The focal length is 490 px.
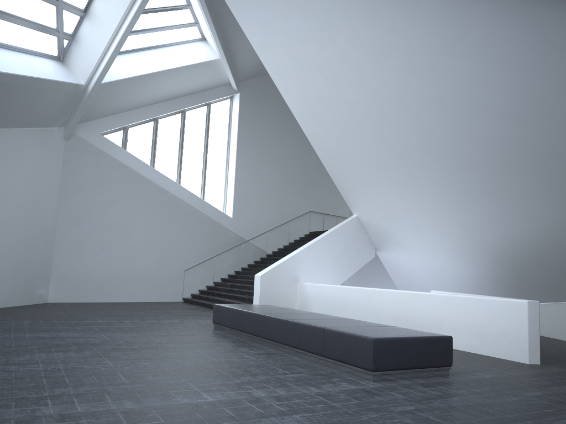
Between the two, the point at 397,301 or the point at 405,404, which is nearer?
the point at 405,404

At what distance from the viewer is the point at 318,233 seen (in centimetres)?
2424

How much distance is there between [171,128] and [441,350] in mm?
16381

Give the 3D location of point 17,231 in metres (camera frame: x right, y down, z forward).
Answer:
(-7.82, 0.56, 14.46)

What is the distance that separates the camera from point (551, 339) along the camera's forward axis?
1259 cm

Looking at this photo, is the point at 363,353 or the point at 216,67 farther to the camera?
the point at 216,67

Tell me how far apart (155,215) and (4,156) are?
6512 mm

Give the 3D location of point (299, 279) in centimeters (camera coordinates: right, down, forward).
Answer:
(52, 217, 1570)

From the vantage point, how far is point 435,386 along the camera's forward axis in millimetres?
6356

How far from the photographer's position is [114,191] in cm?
1817

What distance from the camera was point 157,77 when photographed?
18.0 meters

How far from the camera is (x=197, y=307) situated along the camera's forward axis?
1749 cm

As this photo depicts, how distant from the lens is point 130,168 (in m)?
18.7

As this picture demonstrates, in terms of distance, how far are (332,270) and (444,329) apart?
24.1 feet

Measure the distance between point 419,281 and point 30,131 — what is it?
582 inches

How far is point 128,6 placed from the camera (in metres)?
13.7

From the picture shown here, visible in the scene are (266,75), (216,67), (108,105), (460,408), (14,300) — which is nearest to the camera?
(460,408)

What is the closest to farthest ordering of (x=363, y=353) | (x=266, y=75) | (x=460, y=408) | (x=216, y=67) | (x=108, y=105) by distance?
(x=460, y=408) < (x=363, y=353) < (x=108, y=105) < (x=216, y=67) < (x=266, y=75)

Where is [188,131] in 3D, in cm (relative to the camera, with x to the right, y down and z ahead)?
(-411, -351, 2139)

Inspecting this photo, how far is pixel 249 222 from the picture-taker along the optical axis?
74.6 feet

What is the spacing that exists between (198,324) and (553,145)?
8.59 metres

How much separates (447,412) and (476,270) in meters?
10.7

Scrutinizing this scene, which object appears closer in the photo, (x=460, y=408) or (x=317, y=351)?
(x=460, y=408)
